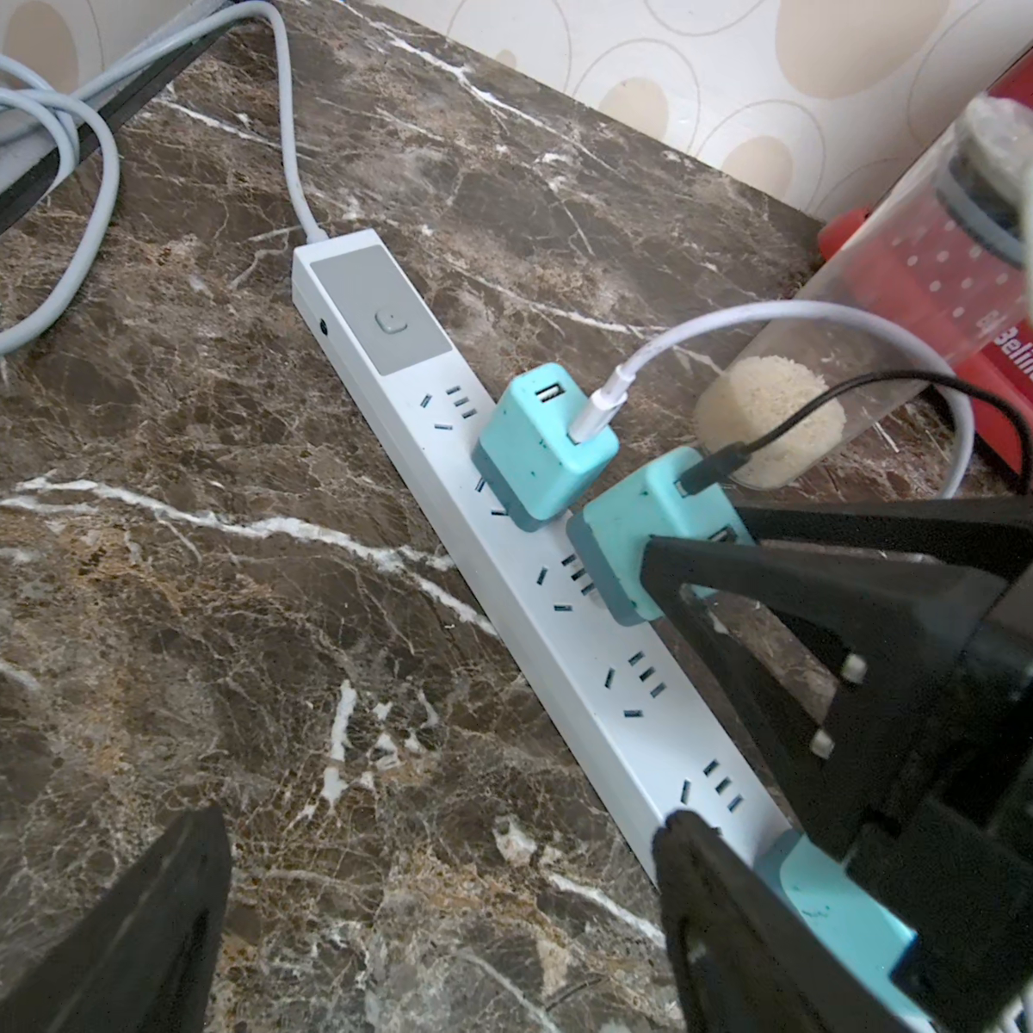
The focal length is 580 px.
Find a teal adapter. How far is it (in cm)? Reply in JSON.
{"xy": [635, 535], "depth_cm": 17.8}
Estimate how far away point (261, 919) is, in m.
0.181
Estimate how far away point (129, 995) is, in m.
0.069
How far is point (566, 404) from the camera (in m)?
0.197
